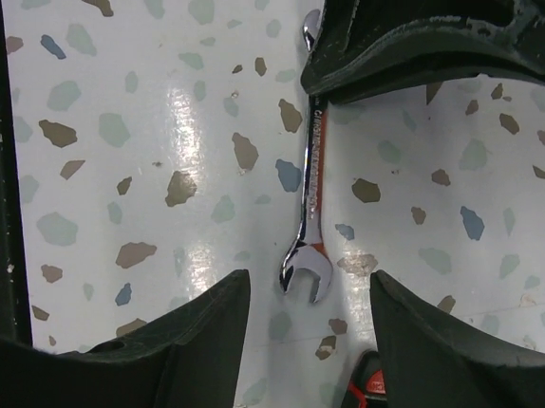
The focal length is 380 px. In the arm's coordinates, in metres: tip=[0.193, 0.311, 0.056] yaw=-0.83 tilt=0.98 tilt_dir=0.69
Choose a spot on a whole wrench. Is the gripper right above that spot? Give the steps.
Whole wrench: at (307, 254)
Where the gripper would land: (302, 275)
Offset right in the image: about 0.003 m
Offset up in the image: about 0.011 m
Image right, in the arm's axes = (cos(yaw), sin(yaw)) = (cos(-0.83), sin(-0.83)) = (0.675, -0.738)
Image up, in the arm's axes = (-sin(yaw), cos(yaw)) = (0.738, 0.675)
Move = offset right * image right + offset up * image up = 0.003 * (0.675, -0.738) + 0.011 * (0.738, 0.675) = (0.010, 0.005) m
Goal = tip + move = (0.193, 0.311) + (0.010, 0.005) = (0.203, 0.316) m
Distance to move = sqrt(0.010^2 + 0.005^2) = 0.011 m
Lined up (within 0.02 m)? 0.011 < 0.02, so yes
